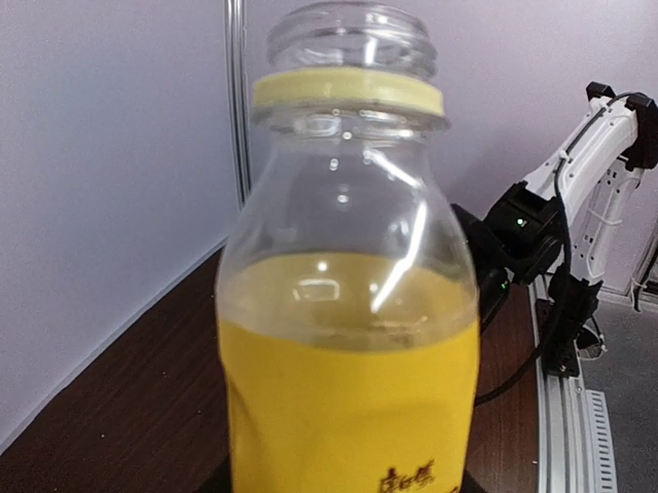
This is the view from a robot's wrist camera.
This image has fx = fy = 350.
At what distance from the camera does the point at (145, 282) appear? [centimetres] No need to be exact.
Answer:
about 62 centimetres
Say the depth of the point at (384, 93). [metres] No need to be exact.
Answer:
about 0.05 metres
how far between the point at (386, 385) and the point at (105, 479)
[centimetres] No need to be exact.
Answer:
about 49 centimetres
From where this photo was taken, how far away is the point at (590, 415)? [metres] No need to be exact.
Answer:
about 0.39 metres
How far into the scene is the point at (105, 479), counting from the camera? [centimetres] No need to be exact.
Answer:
about 31 centimetres
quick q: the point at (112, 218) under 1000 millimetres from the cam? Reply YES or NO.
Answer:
YES
